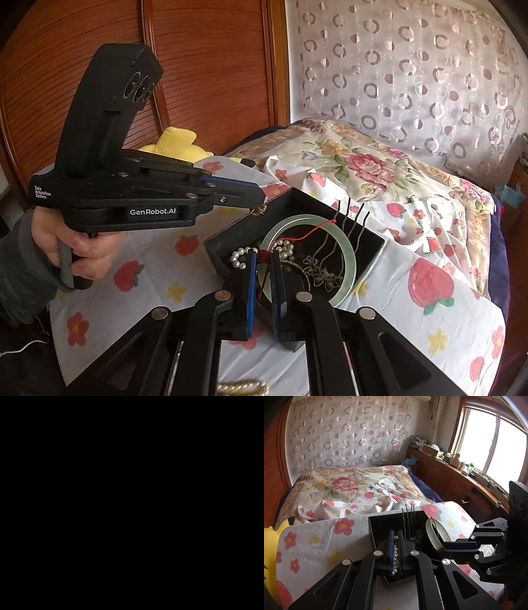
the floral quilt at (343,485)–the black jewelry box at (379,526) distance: 77.7 centimetres
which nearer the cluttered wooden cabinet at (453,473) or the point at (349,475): the point at (349,475)
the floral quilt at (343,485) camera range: 80.0 centimetres
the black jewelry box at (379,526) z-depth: 20.1 centimetres
